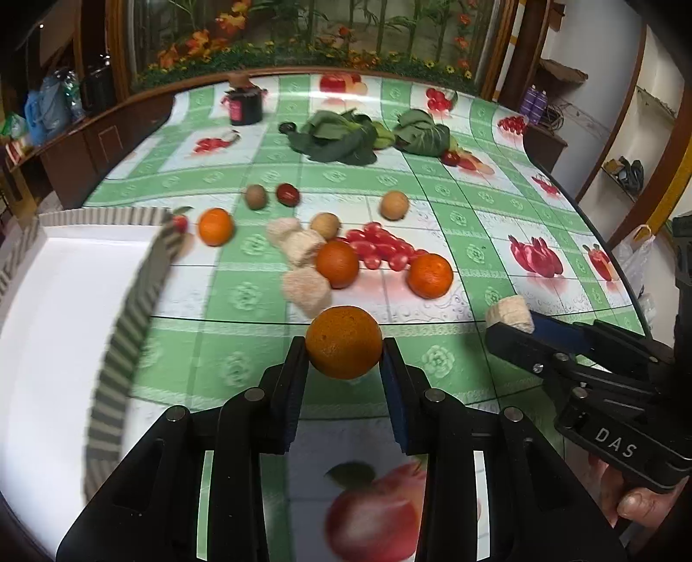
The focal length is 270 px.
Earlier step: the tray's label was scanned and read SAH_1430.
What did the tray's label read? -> The tray's label read SAH_1430.
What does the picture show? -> Two black grippers hold items over a table with a green and white checked cloth, where fruits and leafy greens are spread out.
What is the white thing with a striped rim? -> A tray
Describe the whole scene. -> A black gripper holds a round orange fruit above a table with a green and white checked cloth printed with fruit. More orange fruits, pale chunks, brown round items and leafy greens lie on the table, with a white tray with a striped rim on the left. A second black gripper on the right holds a pale chunk, and a decorated panel with plants and flowers is in the background.
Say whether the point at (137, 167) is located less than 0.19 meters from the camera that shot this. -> no
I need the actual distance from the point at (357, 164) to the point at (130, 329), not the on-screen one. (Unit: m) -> Around 0.284 meters, point to point.
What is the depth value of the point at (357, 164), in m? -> Looks like 0.296 meters.
